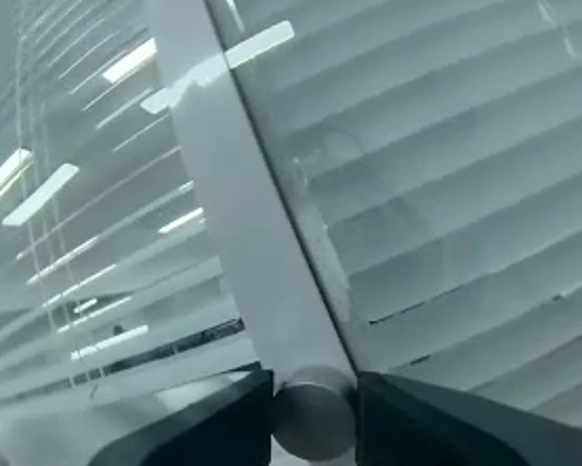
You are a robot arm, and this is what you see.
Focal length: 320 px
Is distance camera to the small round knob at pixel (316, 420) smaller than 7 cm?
nope
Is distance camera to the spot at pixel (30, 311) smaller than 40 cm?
yep
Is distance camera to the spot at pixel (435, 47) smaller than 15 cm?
yep
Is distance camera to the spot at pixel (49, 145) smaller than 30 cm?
yep
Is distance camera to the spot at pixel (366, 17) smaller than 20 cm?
yep
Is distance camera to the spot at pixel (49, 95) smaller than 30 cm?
yep
